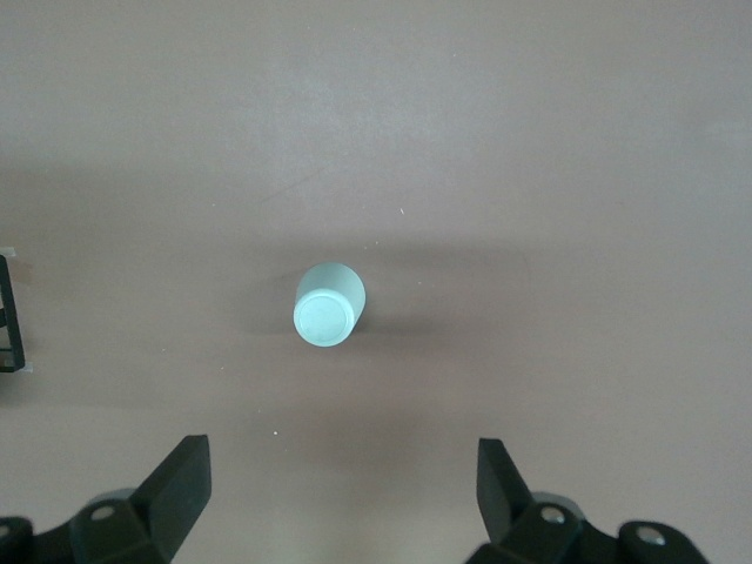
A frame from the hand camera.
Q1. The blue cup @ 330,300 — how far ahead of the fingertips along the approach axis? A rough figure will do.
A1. 10 in.

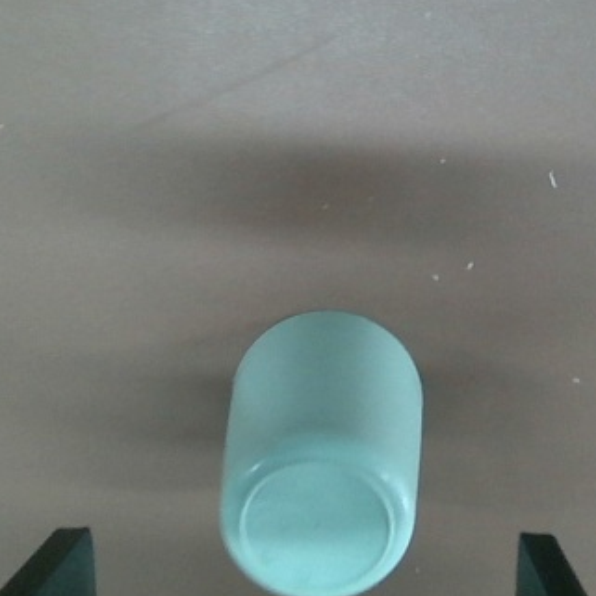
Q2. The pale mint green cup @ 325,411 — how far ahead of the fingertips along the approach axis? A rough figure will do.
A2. 2 in.

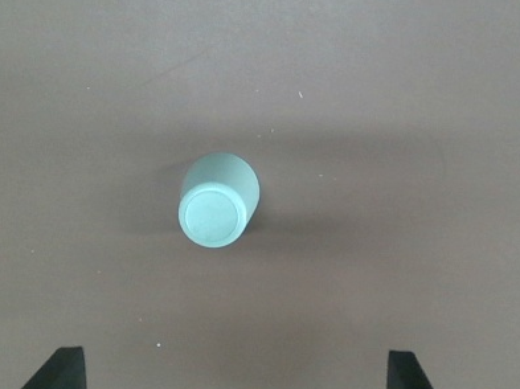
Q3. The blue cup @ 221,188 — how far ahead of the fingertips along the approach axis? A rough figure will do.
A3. 10 in.

